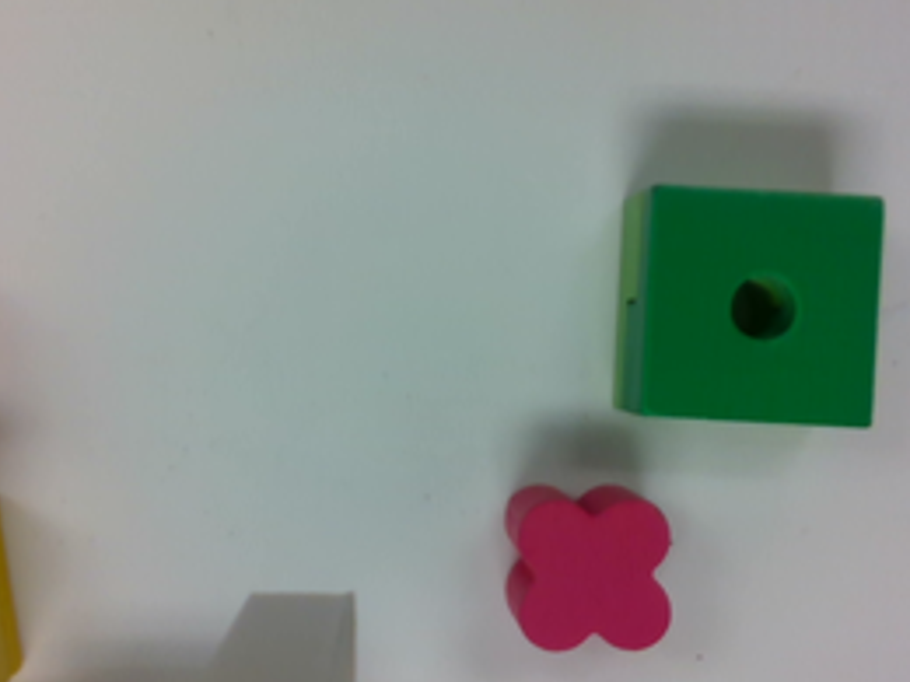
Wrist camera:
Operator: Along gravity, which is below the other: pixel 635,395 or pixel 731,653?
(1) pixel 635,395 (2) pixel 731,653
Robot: 2
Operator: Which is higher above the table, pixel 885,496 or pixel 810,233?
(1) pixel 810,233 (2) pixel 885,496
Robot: 1
